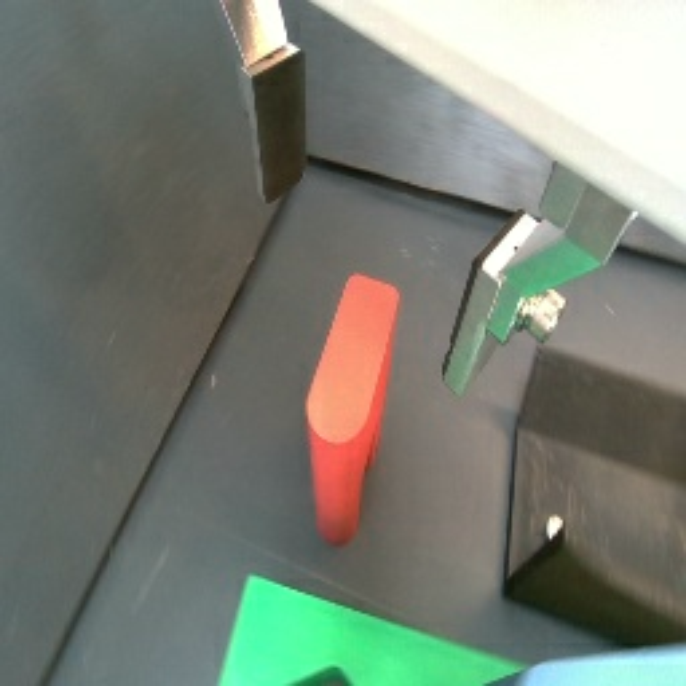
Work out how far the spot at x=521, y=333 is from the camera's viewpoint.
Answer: 30.2 cm
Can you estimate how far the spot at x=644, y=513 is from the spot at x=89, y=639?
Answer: 30.7 cm
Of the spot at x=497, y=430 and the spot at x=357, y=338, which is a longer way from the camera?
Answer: the spot at x=497, y=430
